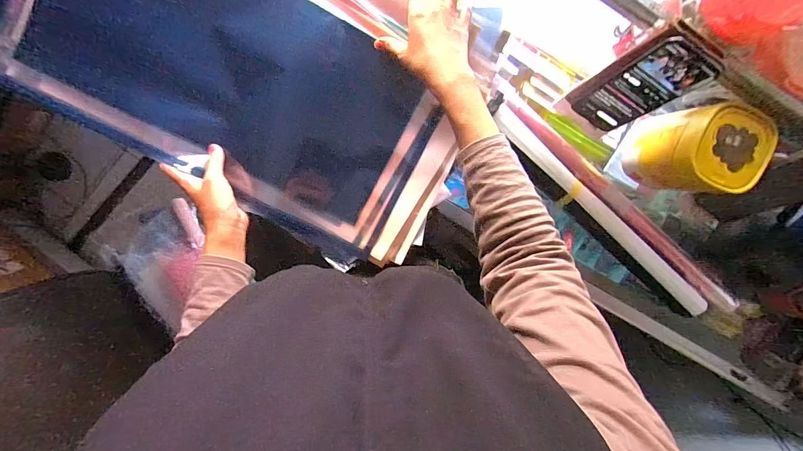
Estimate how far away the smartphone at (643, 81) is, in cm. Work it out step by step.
Edge pixels: (578, 114), (707, 47)
Physical size across the line of sight ≈ 18.6 cm
Apparent size = √((707 - 578)² + (114 - 47)²) = 145 px
Focal length ≈ 350 px
Distance from the camera = focal length · physical size / apparent size = 350 · 18.6 / 145 = 44.9 cm
